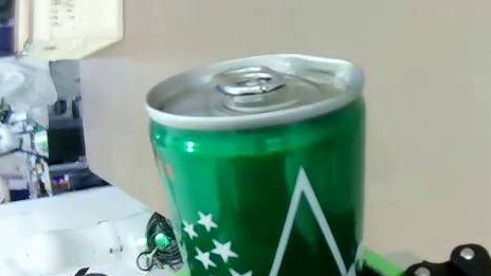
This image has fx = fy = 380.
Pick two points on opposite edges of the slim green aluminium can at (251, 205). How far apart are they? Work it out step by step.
Physical size: about 4.8 cm
Opposite edges: (169, 205), (362, 205)
Apparent size = 362 - 169 = 193 px
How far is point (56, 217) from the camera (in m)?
1.601
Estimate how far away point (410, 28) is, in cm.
29.8
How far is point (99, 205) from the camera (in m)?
1.778
